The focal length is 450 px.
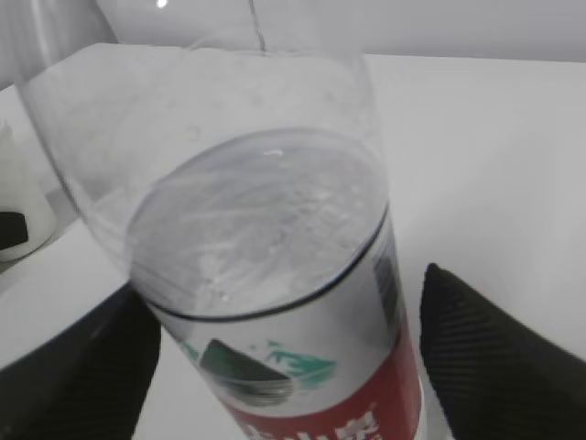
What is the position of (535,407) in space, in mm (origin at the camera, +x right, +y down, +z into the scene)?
(36, 31, 69)

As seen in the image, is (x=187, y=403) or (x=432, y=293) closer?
(x=432, y=293)

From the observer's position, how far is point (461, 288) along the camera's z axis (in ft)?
0.343

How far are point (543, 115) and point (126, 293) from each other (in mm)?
309

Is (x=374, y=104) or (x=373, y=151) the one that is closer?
(x=373, y=151)

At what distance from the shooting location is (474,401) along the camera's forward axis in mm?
91

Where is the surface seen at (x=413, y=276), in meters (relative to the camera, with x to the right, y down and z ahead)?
(0.063, 0.039, 0.239)

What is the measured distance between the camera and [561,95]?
1.070 ft

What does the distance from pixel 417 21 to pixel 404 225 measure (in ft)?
0.788

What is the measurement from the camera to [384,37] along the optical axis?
1.474 feet

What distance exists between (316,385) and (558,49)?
0.379m

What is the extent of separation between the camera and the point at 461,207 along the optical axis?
0.268 m

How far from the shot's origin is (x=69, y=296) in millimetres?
298

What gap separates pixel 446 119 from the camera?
0.341 metres

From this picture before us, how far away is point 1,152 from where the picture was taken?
313 mm

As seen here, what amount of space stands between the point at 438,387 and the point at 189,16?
0.596 metres

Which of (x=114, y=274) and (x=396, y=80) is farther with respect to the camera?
(x=396, y=80)

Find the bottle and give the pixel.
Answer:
(275, 276)
